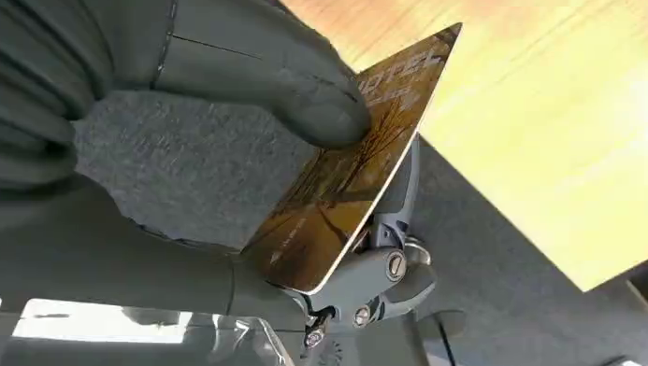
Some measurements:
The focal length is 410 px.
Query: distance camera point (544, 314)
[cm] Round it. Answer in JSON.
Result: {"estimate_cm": 210}
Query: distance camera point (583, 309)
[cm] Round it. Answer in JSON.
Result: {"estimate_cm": 212}
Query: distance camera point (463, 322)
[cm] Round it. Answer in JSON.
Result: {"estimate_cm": 206}
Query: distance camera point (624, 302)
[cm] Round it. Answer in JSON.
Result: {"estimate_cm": 212}
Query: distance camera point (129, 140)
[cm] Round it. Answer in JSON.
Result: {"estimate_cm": 116}
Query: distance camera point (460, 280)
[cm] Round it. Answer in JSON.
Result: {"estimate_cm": 180}
